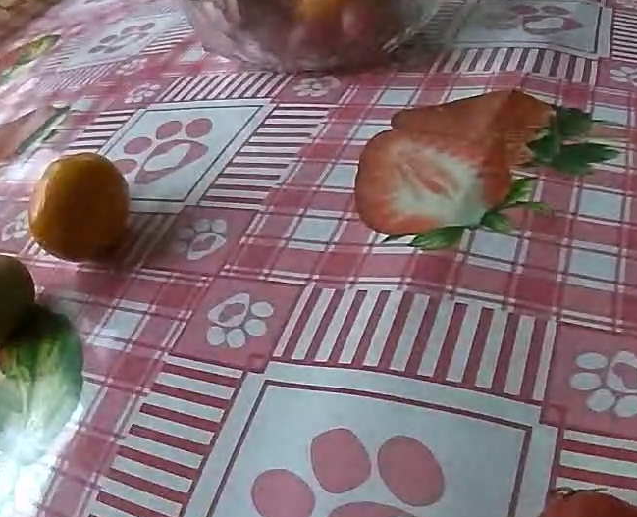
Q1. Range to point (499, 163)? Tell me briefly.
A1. From where the picture was taken, point (499, 163) is about 182 millimetres away.

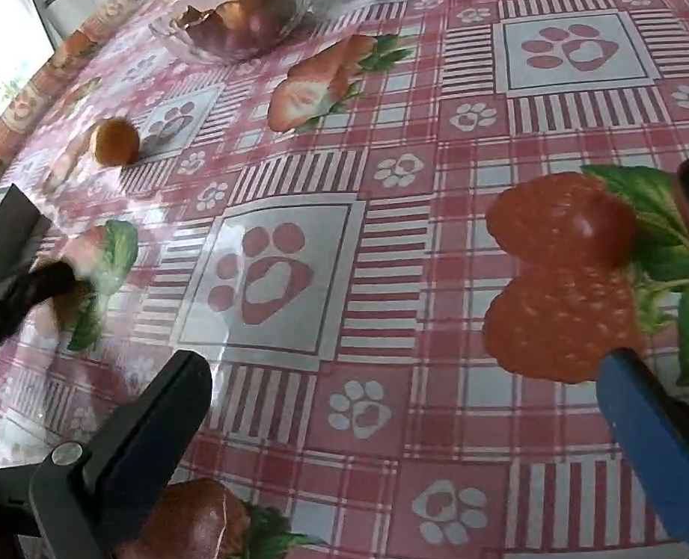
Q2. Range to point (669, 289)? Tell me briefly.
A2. From where the picture was taken, point (669, 289) is about 109 millimetres away.

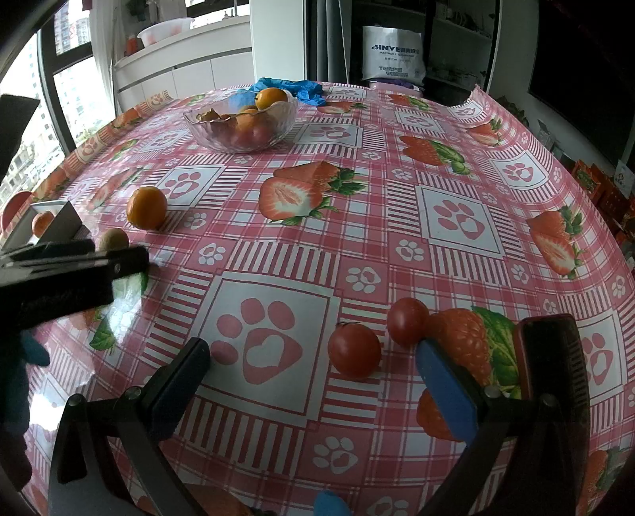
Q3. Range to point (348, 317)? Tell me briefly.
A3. From where the picture was taken, point (348, 317) is about 121 millimetres away.

